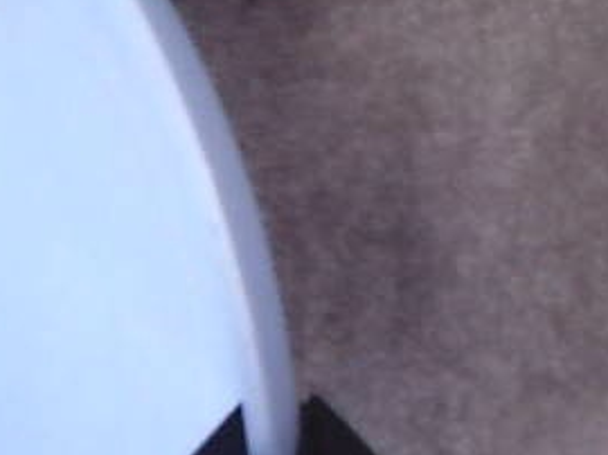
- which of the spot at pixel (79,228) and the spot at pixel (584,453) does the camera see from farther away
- The spot at pixel (584,453).
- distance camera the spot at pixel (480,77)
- 212 millimetres.
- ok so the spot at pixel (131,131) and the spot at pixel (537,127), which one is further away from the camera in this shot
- The spot at pixel (537,127).
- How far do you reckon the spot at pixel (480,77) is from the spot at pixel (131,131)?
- 103 millimetres.
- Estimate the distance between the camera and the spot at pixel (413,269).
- 214 millimetres.
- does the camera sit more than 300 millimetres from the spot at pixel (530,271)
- No.
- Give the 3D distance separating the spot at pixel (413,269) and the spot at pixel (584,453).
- 49 millimetres.
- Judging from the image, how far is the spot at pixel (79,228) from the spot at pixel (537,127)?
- 101 millimetres.
